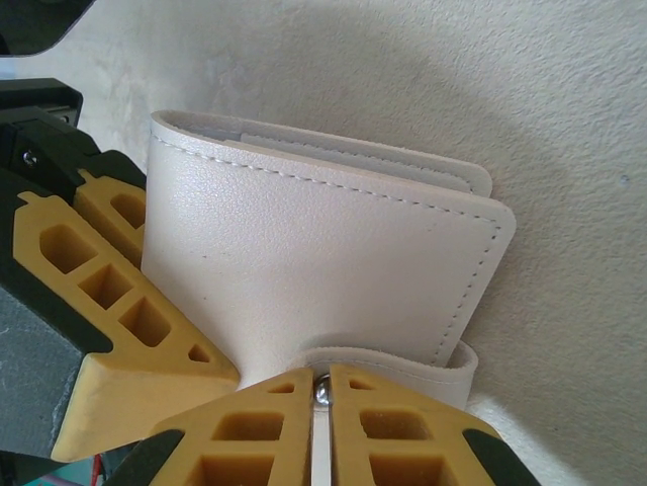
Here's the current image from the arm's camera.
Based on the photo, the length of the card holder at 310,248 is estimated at 74 mm.
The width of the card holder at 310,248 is 52 mm.
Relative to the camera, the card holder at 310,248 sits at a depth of 80 mm.
